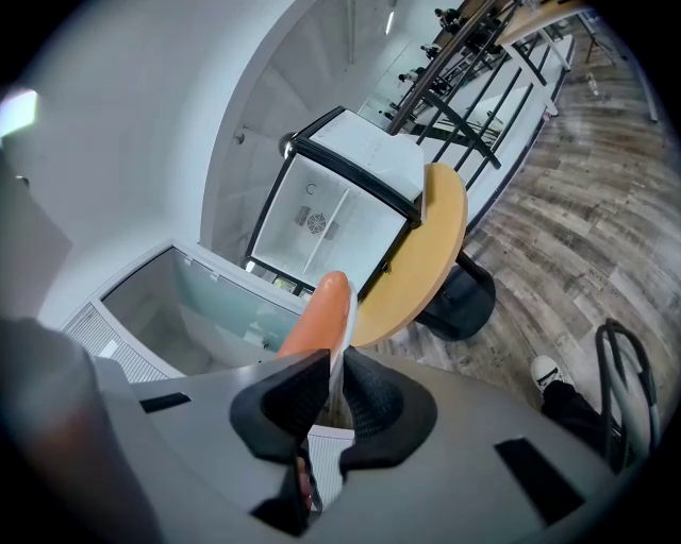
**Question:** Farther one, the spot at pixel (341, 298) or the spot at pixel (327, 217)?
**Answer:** Seen from the camera, of the spot at pixel (341, 298) and the spot at pixel (327, 217) the further one is the spot at pixel (327, 217).

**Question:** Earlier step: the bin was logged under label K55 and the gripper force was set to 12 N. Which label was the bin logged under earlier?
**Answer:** The bin was logged under label K55.

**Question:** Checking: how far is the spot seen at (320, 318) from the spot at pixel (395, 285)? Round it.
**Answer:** The 3D distance between the spot seen at (320, 318) and the spot at pixel (395, 285) comes to 43 cm.

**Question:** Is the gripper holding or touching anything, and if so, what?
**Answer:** It appears to be holding an orange and white object with a rounded end.

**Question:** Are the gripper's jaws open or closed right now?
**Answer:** Nearly closed.

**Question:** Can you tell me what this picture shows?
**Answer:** A gripper with black fingers holds an orange and white object near a white open-topped container, with a glass-sided box on a round wooden table and a wood-look floor beyond.

